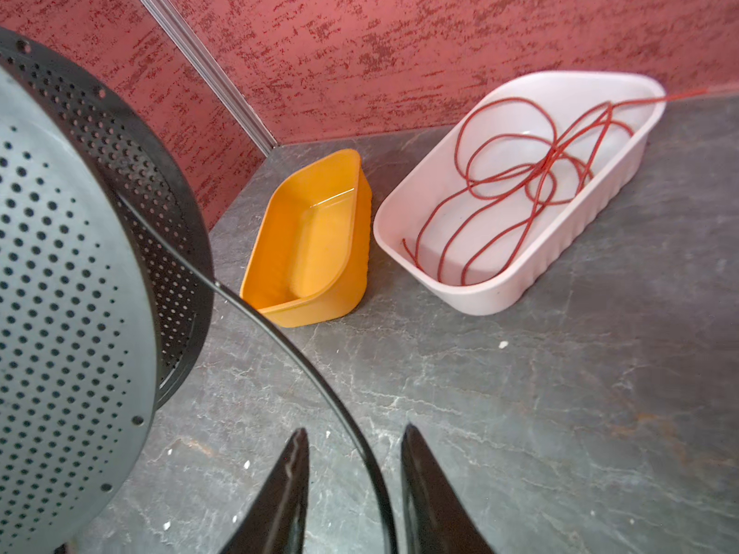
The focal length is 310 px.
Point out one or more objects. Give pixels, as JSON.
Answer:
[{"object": "black wire", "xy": [295, 357]}]

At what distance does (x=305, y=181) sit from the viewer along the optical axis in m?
0.497

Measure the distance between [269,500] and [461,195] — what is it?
0.365 m

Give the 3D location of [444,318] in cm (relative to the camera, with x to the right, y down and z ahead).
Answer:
(7.3, 3.8, 31.6)

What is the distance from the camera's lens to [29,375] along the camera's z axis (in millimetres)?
93

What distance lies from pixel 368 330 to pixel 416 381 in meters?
0.078

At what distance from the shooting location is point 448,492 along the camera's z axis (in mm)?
71

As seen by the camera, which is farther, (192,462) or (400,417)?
(192,462)

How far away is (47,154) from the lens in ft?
0.256

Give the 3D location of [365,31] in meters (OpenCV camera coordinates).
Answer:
(-0.007, -0.331, 0.441)

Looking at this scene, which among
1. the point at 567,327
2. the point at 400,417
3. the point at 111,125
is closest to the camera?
the point at 111,125

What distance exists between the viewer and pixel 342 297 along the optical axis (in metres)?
0.341

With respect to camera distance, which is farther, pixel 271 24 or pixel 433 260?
pixel 271 24

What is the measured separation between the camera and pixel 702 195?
0.268 meters

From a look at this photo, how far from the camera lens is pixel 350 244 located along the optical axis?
336mm

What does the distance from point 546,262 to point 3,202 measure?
0.318m

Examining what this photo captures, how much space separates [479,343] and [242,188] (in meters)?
0.728

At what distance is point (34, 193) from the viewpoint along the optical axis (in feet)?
0.264
